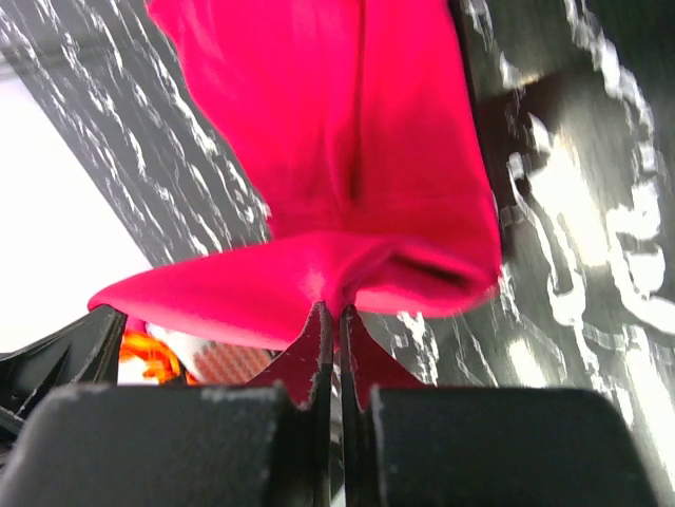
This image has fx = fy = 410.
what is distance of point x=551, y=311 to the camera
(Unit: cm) 25.0
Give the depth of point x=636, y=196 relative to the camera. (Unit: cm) 18.7
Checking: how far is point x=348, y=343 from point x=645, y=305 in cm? 18.9
